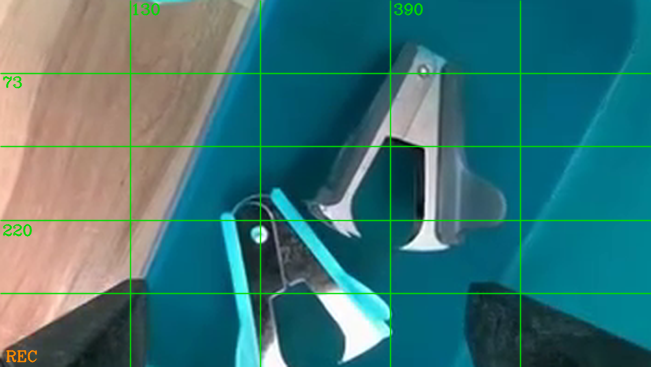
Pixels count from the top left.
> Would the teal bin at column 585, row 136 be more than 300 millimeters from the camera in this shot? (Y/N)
N.
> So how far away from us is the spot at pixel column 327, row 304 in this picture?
Roughly 171 millimeters.
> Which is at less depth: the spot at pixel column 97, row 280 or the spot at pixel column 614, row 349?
The spot at pixel column 614, row 349 is the nearer one.
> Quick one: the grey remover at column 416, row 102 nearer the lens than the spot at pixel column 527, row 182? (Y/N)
Y.
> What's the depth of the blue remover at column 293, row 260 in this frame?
Looks like 169 millimeters.
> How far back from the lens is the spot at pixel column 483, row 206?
It's 170 millimeters away.
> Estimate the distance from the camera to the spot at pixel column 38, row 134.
It's 161 millimeters away.
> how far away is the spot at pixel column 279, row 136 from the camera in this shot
Its depth is about 179 millimeters.
